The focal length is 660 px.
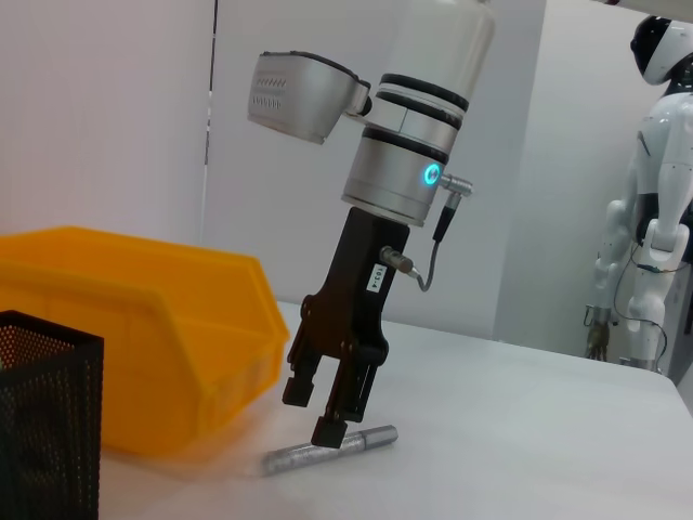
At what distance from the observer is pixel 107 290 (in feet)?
1.359

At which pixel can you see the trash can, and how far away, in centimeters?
(142, 348), 41.7 centimeters

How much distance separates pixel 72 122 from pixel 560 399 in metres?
0.533

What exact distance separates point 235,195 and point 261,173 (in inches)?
1.87

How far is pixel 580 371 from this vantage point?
2.342 feet

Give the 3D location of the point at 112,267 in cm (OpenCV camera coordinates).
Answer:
(-19.1, 0.3, 55.9)

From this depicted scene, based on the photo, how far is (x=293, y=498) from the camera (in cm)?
41.3

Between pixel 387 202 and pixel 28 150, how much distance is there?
38.0 cm

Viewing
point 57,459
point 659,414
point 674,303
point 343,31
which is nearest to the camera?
point 57,459

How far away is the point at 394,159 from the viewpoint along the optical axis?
1.191 feet

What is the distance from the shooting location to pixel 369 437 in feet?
1.581

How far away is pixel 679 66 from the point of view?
1.872 m

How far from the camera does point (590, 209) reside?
2445 mm

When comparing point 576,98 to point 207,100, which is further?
point 576,98

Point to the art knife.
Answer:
(324, 452)

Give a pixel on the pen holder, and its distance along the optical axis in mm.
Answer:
(42, 417), 312 mm

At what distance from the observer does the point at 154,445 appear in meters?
0.433

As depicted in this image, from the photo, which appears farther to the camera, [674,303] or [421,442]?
[674,303]

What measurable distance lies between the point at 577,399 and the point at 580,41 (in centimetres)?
207.0

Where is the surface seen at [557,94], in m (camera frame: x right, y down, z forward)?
(0.795, -0.613, 2.419)
